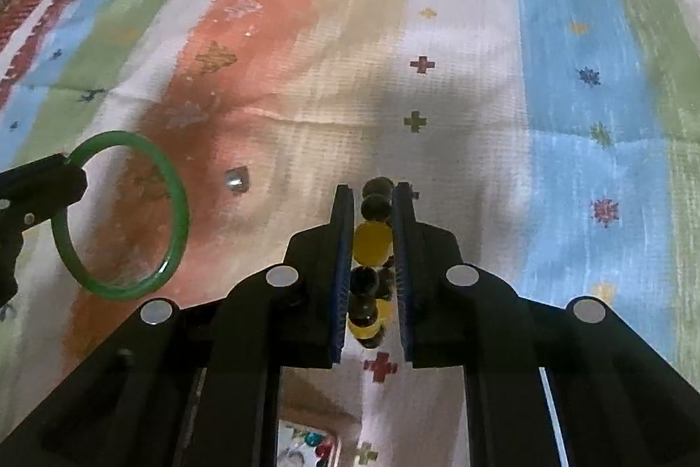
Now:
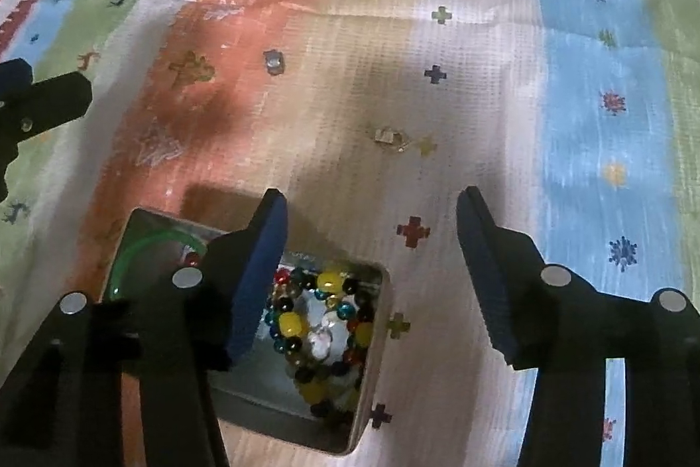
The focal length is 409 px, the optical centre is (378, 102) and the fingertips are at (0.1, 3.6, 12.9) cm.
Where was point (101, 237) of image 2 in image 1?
[81, 352]
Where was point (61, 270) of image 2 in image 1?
[48, 376]
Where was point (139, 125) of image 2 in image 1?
[109, 244]
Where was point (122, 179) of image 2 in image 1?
[96, 298]
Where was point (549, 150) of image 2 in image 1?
[528, 279]
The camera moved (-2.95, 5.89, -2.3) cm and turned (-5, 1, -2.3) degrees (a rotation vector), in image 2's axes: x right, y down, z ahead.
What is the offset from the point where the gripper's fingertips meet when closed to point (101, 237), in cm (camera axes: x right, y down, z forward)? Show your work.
In image 1: (81, 352)
Lens distortion: too large to triangulate
Depth: about 22.8 cm
Right of the camera: about -19.6 cm
Down from the camera: about 9.5 cm
From the fingertips = (right, down, depth) - fingertips = (-19.6, 9.5, 22.8) - (0.1, 3.6, 12.9) = (-19.7, 5.9, 9.9) cm
Between the fingers? no
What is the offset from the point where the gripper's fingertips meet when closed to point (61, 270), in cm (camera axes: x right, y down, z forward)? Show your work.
In image 1: (48, 376)
Lens distortion: too large to triangulate
Depth: about 21.3 cm
Right of the camera: about -23.3 cm
Down from the camera: about 12.3 cm
From the fingertips = (right, down, depth) - fingertips = (-23.3, 12.3, 21.3) - (0.1, 3.6, 12.9) = (-23.4, 8.7, 8.4) cm
Between the fingers? no
